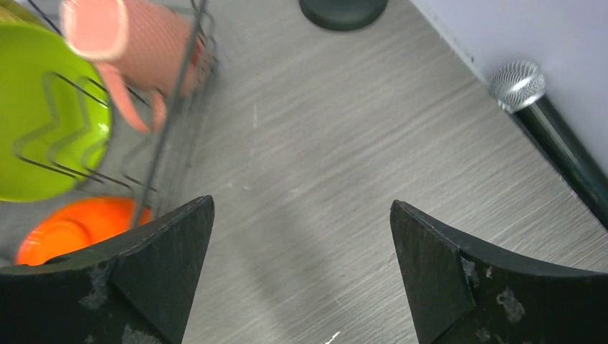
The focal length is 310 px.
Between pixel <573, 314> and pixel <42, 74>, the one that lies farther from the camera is pixel <42, 74>.
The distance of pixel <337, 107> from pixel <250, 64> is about 11.6 centimeters.
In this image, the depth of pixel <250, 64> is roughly 36.3 centimeters.
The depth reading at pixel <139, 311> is 8.7 centimeters.
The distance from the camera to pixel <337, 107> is 34.2 centimeters.
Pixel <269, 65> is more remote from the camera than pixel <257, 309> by 7.1 centimeters.
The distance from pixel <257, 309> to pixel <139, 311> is 22.2 centimeters.
